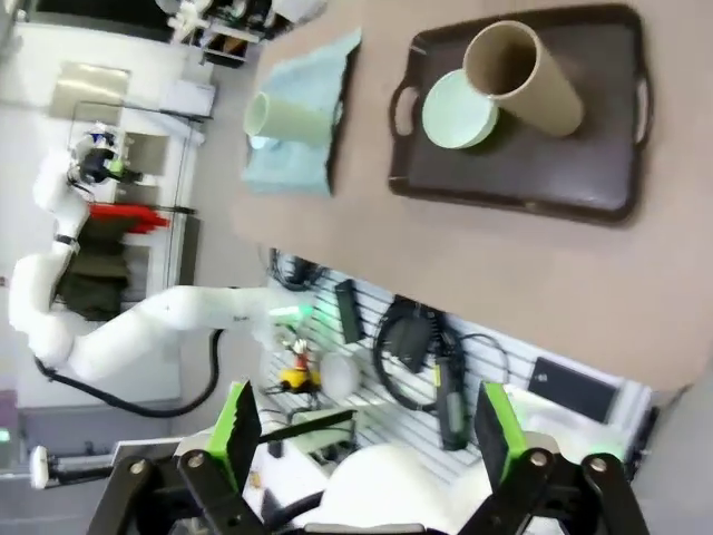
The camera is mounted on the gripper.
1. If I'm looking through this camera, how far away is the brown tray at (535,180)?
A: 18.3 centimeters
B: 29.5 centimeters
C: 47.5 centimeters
C
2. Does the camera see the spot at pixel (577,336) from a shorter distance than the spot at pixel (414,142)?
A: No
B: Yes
B
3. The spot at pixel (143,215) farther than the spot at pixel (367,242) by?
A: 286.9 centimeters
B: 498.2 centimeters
A
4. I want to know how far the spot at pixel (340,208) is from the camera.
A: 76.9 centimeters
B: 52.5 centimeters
A
